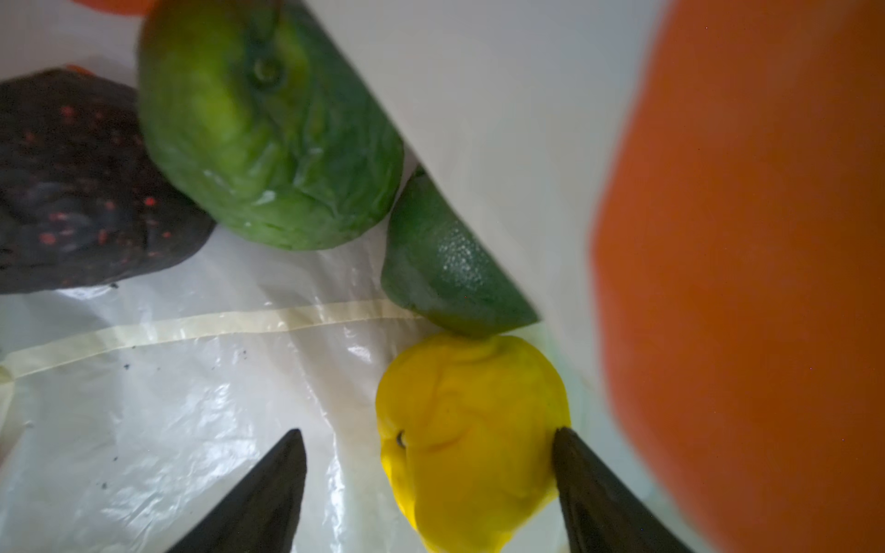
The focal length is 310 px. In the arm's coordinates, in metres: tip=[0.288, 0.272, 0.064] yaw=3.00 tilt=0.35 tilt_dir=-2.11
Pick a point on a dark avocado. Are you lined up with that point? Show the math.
Dark avocado: at (72, 191)
Going straight down, the gripper lands at: (429, 440)
Offset right in the image ≈ -0.080 m
Offset up in the image ≈ 0.069 m
Image right, in the arm's axes = (cos(yaw), sin(yaw)) = (cos(3.00), sin(3.00)) = (-0.990, 0.141)
Image up, in the arm's axes = (-sin(yaw), cos(yaw)) = (-0.141, -0.990)
Move = offset right × image right + offset up × image up = -0.080 × (-0.990, 0.141) + 0.069 × (-0.141, -0.990) = (0.069, -0.080) m
Goal = tip + move = (0.288, 0.272) + (0.069, -0.080) = (0.357, 0.192) m
Length of the move = √(0.069² + (-0.080)²) = 0.106 m
Lined up (within 0.02 m)? 0.106 ≥ 0.02, so no
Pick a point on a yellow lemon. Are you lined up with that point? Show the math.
Yellow lemon: at (469, 431)
Going straight down, the gripper lands at: (429, 440)
Offset right in the image ≈ 0.012 m
Offset up in the image ≈ 0.004 m
Image right, in the arm's axes = (cos(yaw), sin(yaw)) = (cos(3.00), sin(3.00)) = (-0.990, 0.141)
Image up, in the arm's axes = (-sin(yaw), cos(yaw)) = (-0.141, -0.990)
Move = offset right × image right + offset up × image up = 0.012 × (-0.990, 0.141) + 0.004 × (-0.141, -0.990) = (-0.012, -0.002) m
Goal = tip + move = (0.288, 0.272) + (-0.012, -0.002) = (0.276, 0.270) m
Length of the move = √((-0.012)² + (-0.002)²) = 0.012 m
Lined up (within 0.02 m)? 0.012 < 0.02, so yes
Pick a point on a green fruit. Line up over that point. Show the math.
Green fruit: at (258, 129)
Going straight down, the gripper lands at: (429, 440)
Offset right in the image ≈ -0.034 m
Offset up in the image ≈ 0.079 m
Image right, in the arm's axes = (cos(yaw), sin(yaw)) = (cos(3.00), sin(3.00)) = (-0.990, 0.141)
Image up, in the arm's axes = (-sin(yaw), cos(yaw)) = (-0.141, -0.990)
Move = offset right × image right + offset up × image up = -0.034 × (-0.990, 0.141) + 0.079 × (-0.141, -0.990) = (0.023, -0.083) m
Goal = tip + move = (0.288, 0.272) + (0.023, -0.083) = (0.311, 0.189) m
Length of the move = √(0.023² + (-0.083)²) = 0.086 m
Lined up already (within 0.02 m)? 0.086 ≥ 0.02, so no
